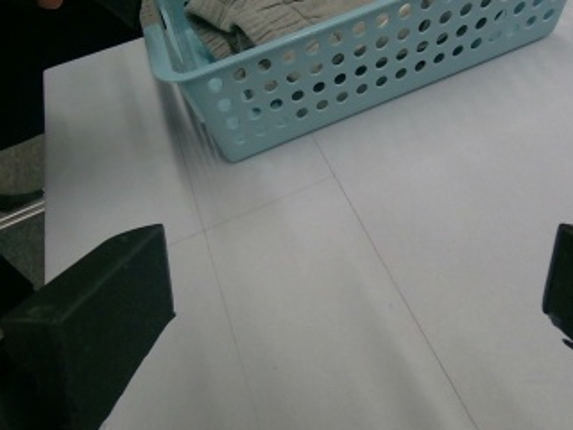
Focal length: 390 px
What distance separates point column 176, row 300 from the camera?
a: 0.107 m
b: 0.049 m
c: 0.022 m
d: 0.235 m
d: 0.235 m
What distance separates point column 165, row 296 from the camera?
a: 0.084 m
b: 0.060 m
a: 0.084 m
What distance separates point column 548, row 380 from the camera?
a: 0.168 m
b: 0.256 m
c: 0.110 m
a: 0.168 m
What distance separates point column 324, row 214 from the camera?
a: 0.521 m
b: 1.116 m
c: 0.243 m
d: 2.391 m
c: 0.243 m
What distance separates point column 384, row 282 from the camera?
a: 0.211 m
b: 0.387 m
a: 0.211 m
